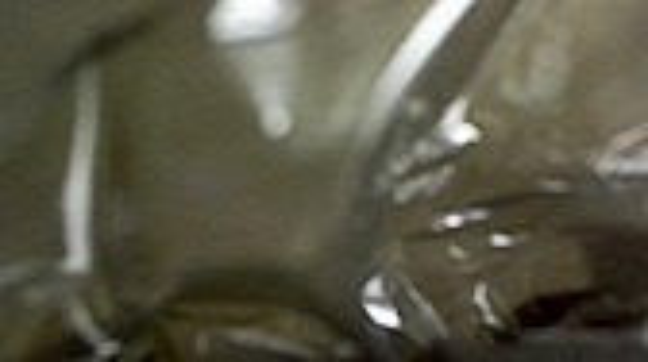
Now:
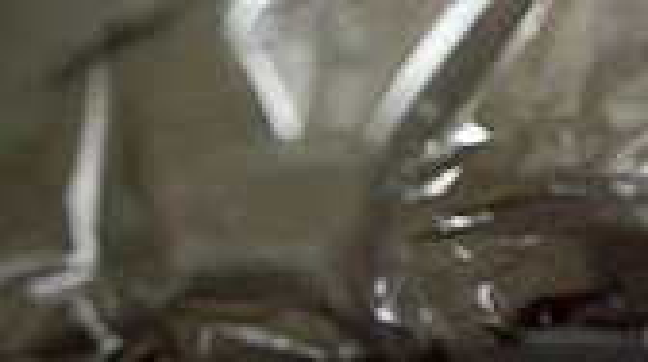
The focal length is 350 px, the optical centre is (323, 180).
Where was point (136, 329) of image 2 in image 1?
moved
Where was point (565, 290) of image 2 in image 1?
moved
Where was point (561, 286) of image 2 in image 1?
moved
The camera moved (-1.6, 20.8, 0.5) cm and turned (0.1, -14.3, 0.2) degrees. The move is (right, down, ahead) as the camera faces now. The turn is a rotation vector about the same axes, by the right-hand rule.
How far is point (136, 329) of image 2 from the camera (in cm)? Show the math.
In image 1: it moved, so can't triangulate
Estimated depth ≈ 11.3 cm
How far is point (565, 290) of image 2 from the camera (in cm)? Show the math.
In image 1: it moved, so can't triangulate
Estimated depth ≈ 11.2 cm
